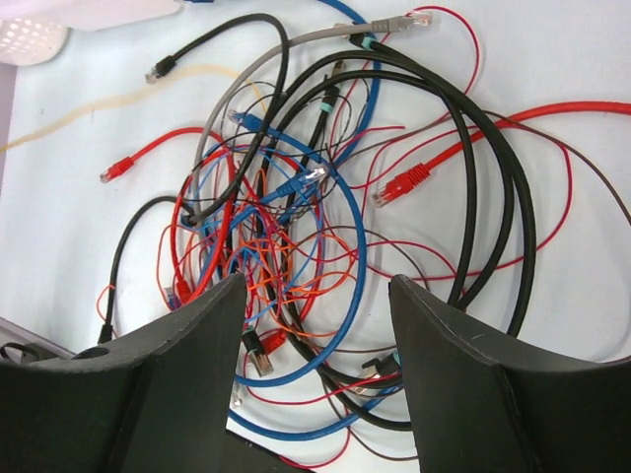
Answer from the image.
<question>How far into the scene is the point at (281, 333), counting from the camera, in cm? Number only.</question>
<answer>32.5</answer>
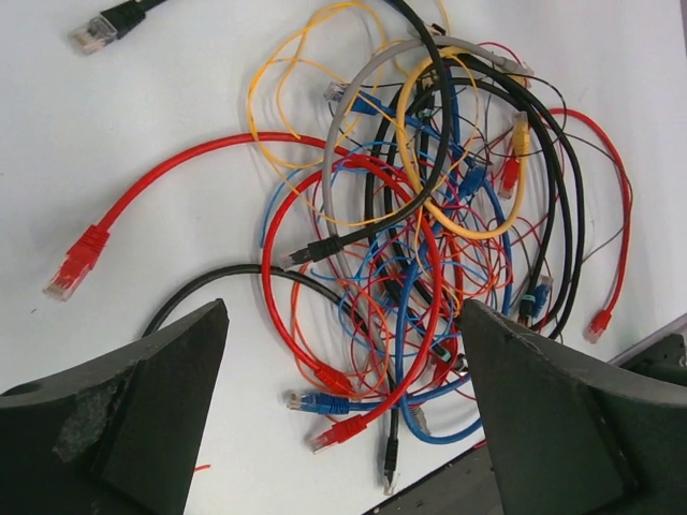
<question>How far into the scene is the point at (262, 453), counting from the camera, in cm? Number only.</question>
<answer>28.4</answer>
